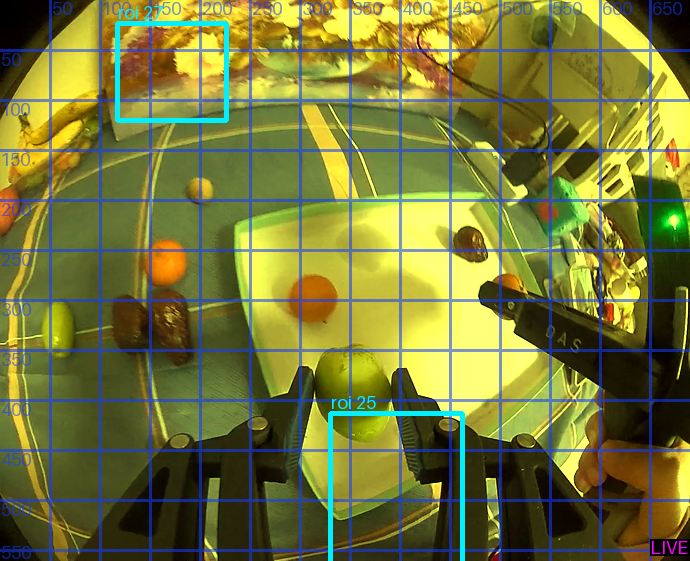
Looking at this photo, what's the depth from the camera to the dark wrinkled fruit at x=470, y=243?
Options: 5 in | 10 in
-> 10 in
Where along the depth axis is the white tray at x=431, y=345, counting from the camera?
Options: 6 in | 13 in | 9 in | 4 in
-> 9 in
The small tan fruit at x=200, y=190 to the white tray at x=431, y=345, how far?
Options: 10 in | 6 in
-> 10 in
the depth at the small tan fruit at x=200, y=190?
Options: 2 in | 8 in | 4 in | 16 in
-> 8 in
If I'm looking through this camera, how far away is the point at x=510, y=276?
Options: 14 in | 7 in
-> 7 in
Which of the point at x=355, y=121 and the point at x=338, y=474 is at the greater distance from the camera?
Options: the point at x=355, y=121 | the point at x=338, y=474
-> the point at x=355, y=121
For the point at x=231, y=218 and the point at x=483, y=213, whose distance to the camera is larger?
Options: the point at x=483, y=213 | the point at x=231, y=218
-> the point at x=483, y=213
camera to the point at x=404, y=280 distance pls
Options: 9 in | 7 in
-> 9 in
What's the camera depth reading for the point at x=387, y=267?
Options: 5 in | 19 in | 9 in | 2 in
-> 9 in
